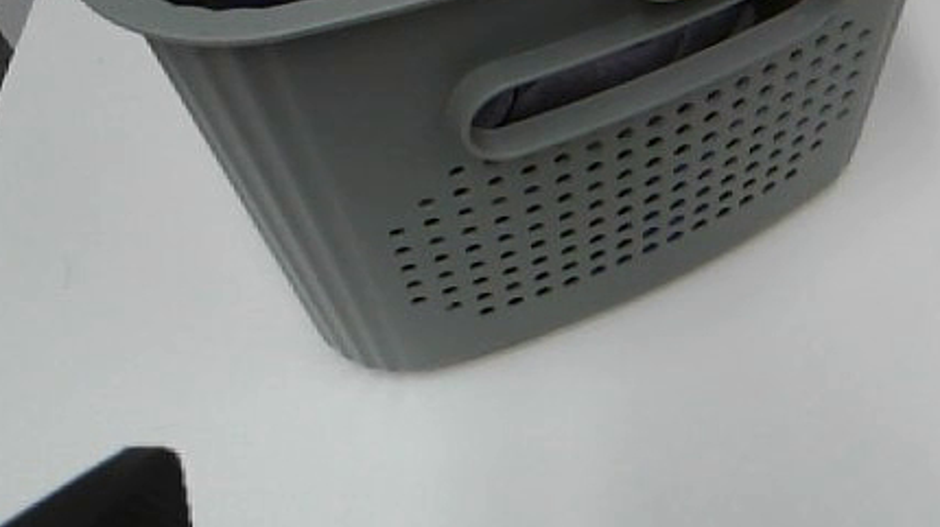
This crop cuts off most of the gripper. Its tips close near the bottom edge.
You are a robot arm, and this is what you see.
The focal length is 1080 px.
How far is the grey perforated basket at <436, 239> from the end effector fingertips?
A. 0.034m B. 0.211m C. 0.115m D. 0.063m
B.
